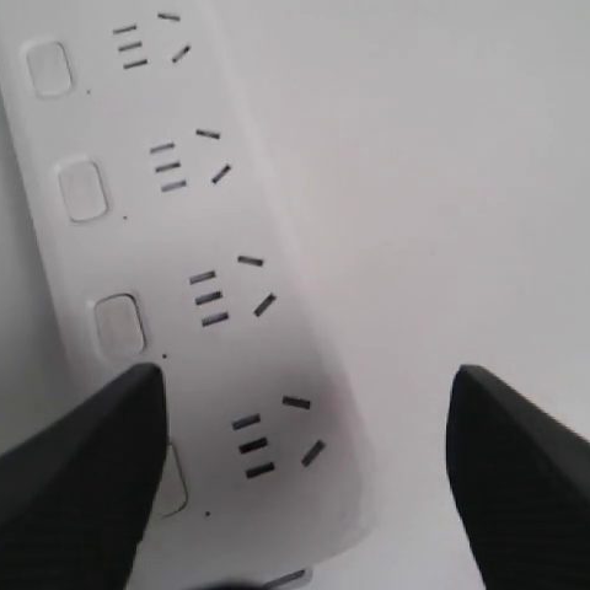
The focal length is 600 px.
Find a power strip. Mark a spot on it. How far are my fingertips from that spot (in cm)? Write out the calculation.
Where the fingertips would meet: pixel (306, 440), depth ≈ 12.0 cm
Power strip: pixel (172, 273), depth ≈ 17.1 cm
Forward = object depth - fingertip depth = 17.1 - 12.0 = 5.1 cm
Right of the fingertips ≈ -3.7 cm
Down from the fingertips ≈ -3.3 cm
Straight-line distance = sqrt(forward^2 + right^2 + down^2) = sqrt(5.1^2 + (-3.7)^2 + (-3.3)^2) = 7.1 cm
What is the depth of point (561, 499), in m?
0.074
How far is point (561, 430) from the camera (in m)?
0.092
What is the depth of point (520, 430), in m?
0.090
